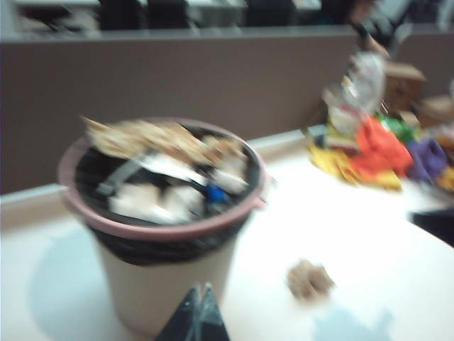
### Now find how far the trash can @ (162, 213) is from the wad @ (310, 279). Give it in centimeters. A rough figure will do. Tell me briefly.
Best guess: 32 centimetres.

### How wide do my fingers need to spread to hold the wad? Give it in centimeters. A rough figure will do. Tell me briefly.
Just about 8 centimetres.

